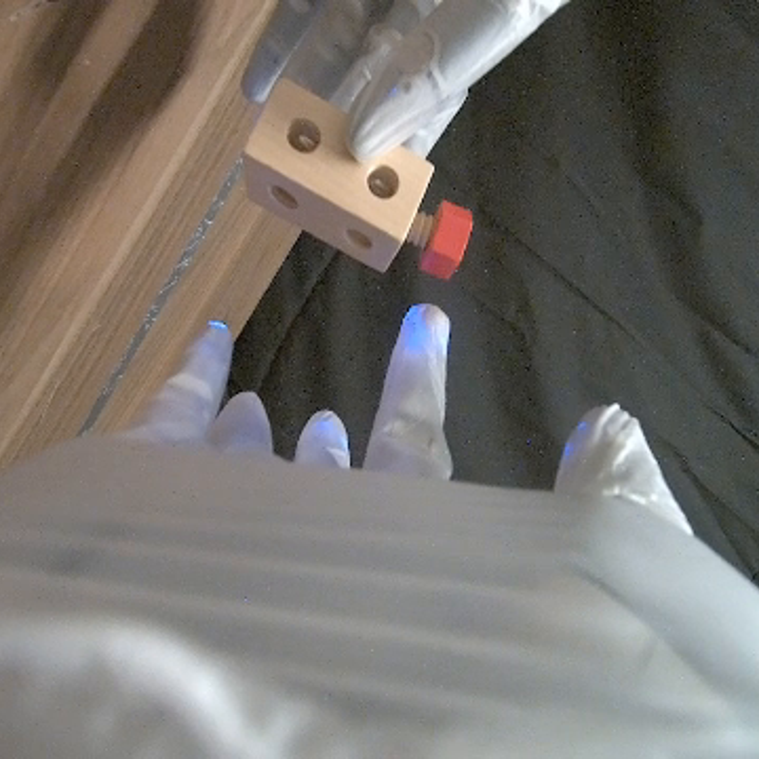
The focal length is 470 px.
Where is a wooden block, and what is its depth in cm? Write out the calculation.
Pixel: (340, 173)
Opposite edges: (254, 130), (411, 223)
Span in the image = √((411 − 254)² + (223 − 130)²) = 182 px
Actual span ≈ 5.8 cm
Depth = focal length × actual span ÷ span in the image = 470 × 5.8 ÷ 182 = 15.0 cm
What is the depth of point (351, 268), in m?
0.63
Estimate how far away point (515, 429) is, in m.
0.65
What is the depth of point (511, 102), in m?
0.63
